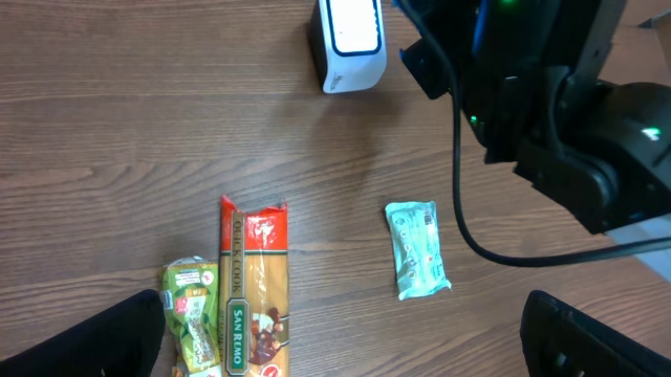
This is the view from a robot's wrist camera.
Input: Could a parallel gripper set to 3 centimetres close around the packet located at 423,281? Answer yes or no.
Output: no
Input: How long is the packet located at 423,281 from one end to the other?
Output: Best guess, 13.3 centimetres.
